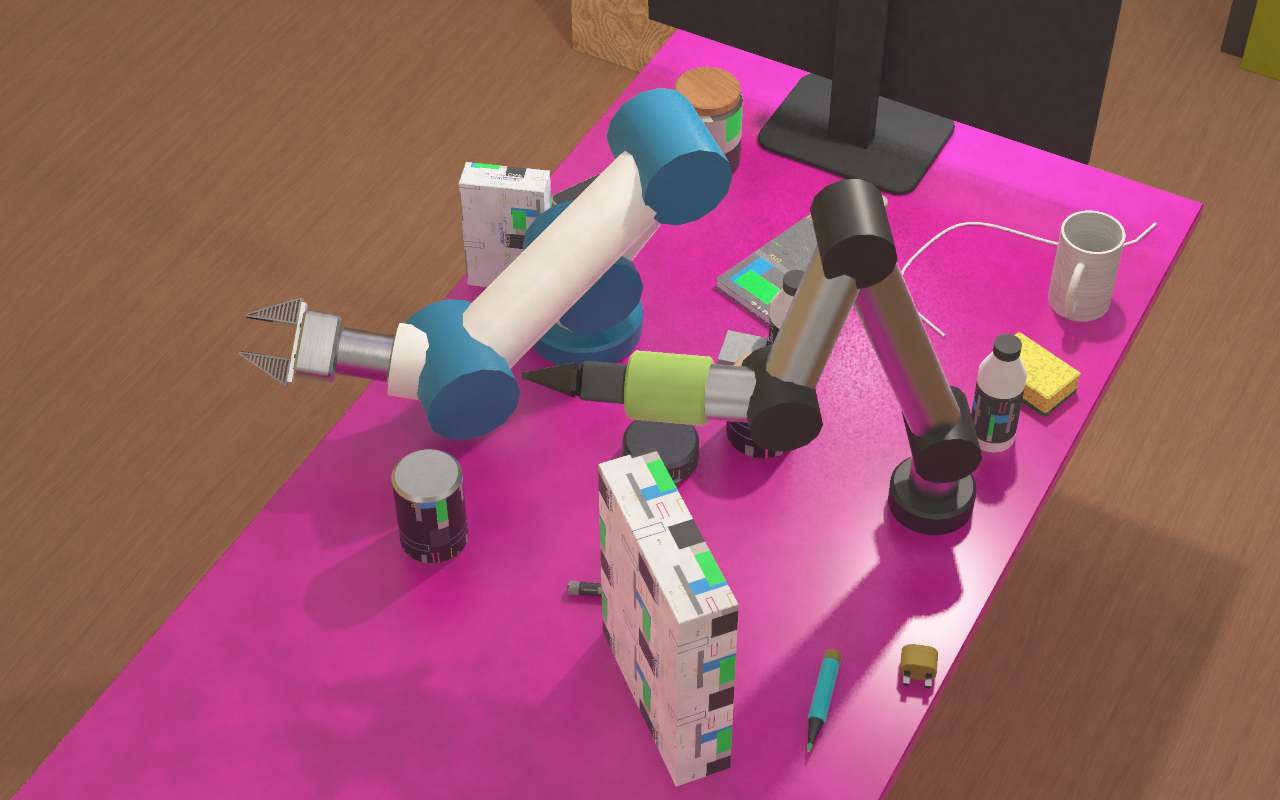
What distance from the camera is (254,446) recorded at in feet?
10.786

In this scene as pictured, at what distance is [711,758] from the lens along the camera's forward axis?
204.5 centimetres

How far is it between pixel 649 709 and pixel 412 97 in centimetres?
203.3

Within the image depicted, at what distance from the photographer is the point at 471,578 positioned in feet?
7.323

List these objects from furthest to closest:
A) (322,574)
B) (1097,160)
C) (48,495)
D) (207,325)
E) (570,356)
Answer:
(1097,160)
(207,325)
(48,495)
(570,356)
(322,574)

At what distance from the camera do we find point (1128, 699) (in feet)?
9.716

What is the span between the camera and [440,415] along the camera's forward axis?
7.364ft

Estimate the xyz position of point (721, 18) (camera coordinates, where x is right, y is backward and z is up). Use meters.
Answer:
(0.105, -2.691, 0.491)

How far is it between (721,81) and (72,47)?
1.824 metres

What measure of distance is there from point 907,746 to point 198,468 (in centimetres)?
152.8

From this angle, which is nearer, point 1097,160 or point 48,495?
point 48,495

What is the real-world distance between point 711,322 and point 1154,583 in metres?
0.982

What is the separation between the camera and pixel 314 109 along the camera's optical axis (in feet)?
12.598

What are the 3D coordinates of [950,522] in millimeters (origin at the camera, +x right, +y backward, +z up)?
(334, -2252, -132)

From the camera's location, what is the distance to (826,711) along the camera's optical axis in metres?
2.101

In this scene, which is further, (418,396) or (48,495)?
(48,495)

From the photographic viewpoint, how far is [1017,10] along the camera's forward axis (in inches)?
96.60
